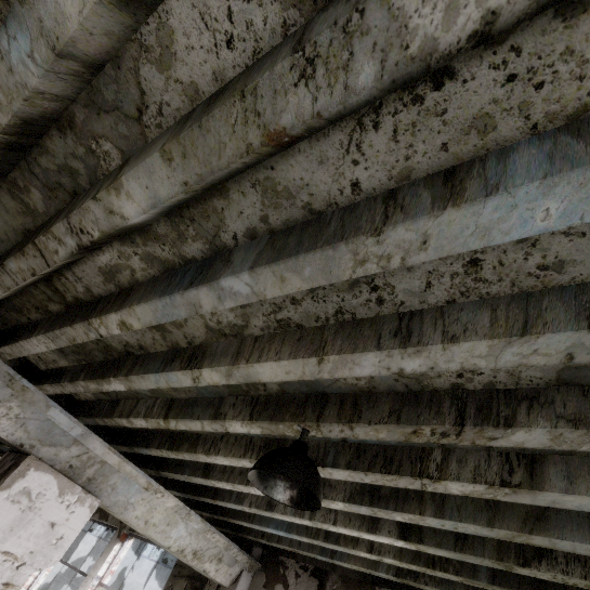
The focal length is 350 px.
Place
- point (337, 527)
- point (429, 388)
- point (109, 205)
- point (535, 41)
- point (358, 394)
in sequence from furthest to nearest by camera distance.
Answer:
1. point (337, 527)
2. point (358, 394)
3. point (429, 388)
4. point (109, 205)
5. point (535, 41)

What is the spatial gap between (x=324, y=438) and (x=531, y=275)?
1.75 metres

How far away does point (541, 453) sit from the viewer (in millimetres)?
1720

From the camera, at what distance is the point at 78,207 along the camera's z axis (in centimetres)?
157

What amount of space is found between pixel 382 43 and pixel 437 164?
394 mm

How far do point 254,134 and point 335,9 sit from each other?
358 mm

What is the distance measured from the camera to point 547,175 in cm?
87

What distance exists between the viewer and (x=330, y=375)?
1.66 metres

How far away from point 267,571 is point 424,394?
4375 mm

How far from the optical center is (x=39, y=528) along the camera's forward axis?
9.23 feet

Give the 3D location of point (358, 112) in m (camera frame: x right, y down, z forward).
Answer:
(0.19, -0.55, 1.08)

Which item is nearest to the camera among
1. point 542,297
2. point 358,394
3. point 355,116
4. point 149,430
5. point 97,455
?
point 355,116

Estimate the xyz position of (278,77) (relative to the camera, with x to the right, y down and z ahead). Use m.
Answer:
(-0.04, -0.57, 0.95)

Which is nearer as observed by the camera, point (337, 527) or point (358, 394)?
point (358, 394)

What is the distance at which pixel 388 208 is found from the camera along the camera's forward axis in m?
1.14

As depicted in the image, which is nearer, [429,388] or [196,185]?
[196,185]

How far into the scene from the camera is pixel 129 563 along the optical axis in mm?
17939

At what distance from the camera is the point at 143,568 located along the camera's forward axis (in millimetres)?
17237

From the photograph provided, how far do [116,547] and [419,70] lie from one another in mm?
8251

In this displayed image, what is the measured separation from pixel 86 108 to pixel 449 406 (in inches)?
80.1

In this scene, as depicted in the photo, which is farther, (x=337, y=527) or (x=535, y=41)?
(x=337, y=527)

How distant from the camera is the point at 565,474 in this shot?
5.35 ft

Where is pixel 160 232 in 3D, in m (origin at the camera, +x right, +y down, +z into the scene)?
(-0.66, -0.30, 1.71)
